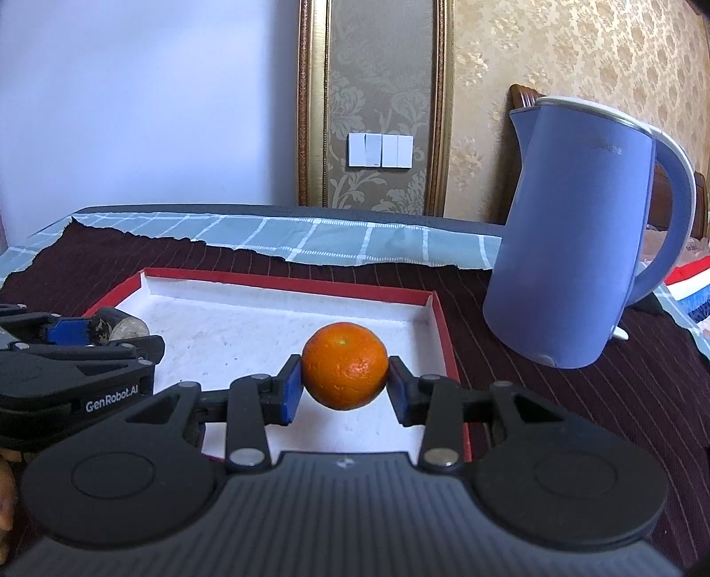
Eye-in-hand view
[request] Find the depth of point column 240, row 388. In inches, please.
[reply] 3.5 inches
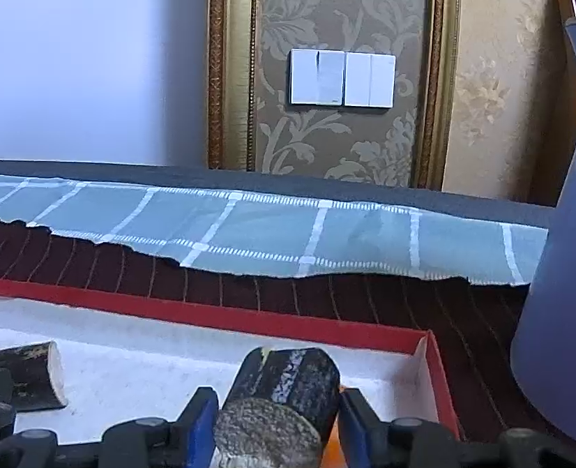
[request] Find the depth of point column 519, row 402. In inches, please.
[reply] 10.5 inches
